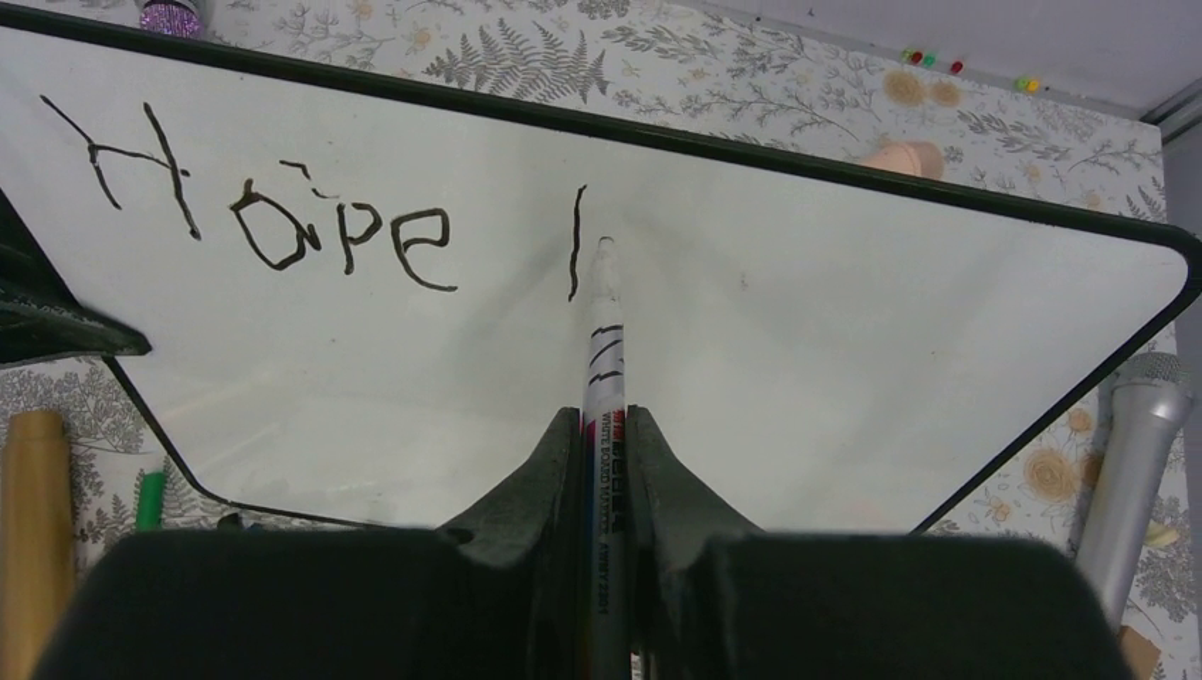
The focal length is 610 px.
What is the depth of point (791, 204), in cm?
19.4
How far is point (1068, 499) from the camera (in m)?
0.459
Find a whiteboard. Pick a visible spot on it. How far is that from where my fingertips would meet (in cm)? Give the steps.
Where the fingertips would meet: at (603, 422), depth ≈ 14.9 cm
Whiteboard: at (865, 326), depth ≈ 22.7 cm
Forward = object depth - fingertip depth = 22.7 - 14.9 = 7.8 cm
Right of the fingertips ≈ 9.7 cm
Down from the fingertips ≈ -2.6 cm
Distance = √(forward² + right² + down²) = √(7.8² + 9.7² + (-2.6)²) = 12.7 cm
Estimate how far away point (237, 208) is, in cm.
21.5
